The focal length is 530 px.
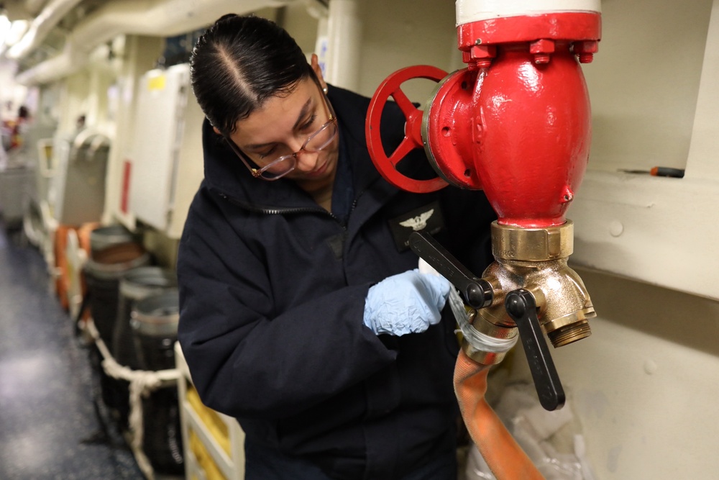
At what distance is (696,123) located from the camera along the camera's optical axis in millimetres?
833

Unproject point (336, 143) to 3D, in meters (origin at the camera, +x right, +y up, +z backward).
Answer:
(-0.04, 0.19, -1.03)

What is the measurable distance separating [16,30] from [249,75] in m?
3.76

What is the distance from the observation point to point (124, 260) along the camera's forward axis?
3033mm

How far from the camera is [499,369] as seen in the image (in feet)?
4.45

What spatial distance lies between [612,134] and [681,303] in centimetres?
35

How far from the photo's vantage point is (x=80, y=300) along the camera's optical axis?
3.37m

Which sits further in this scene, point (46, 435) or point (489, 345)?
point (46, 435)

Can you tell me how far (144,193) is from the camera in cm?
254

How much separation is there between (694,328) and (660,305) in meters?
0.07

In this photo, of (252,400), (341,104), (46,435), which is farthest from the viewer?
(46,435)

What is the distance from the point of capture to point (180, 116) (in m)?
2.25

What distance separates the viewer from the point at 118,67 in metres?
3.69

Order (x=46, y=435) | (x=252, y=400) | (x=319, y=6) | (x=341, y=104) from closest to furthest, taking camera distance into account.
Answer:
(x=252, y=400), (x=341, y=104), (x=319, y=6), (x=46, y=435)

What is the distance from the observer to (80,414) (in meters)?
2.68

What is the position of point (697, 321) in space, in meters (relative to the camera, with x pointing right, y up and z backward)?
(0.58, -0.14, -0.92)

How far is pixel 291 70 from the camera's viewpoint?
0.90 metres

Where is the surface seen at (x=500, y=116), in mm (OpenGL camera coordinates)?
(169, 147, -640)

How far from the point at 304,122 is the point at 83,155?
336 centimetres

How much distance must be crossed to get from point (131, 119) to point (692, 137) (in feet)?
10.1

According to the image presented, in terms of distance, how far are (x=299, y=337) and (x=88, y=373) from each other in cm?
269

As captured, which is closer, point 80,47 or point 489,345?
point 489,345

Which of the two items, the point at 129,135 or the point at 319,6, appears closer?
the point at 319,6
